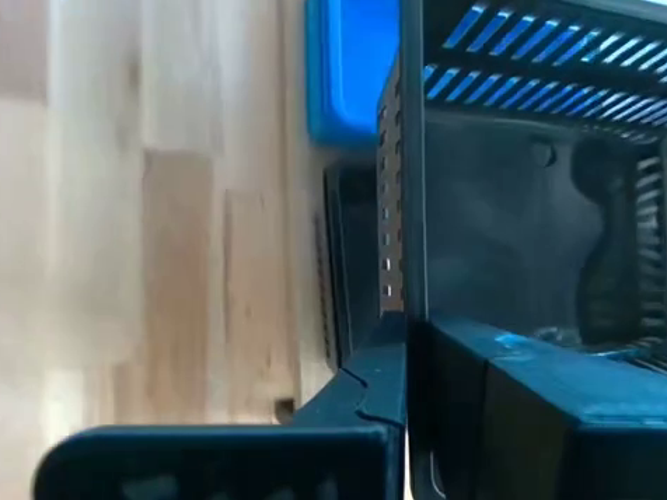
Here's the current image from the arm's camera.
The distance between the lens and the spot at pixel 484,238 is 0.20 m.
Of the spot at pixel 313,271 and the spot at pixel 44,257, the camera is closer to the spot at pixel 44,257.
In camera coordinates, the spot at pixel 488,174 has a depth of 0.21 m.
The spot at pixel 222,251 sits 0.28 m from the camera.
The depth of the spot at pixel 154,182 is 0.27 m.
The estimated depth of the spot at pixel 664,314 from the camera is 0.23 m.
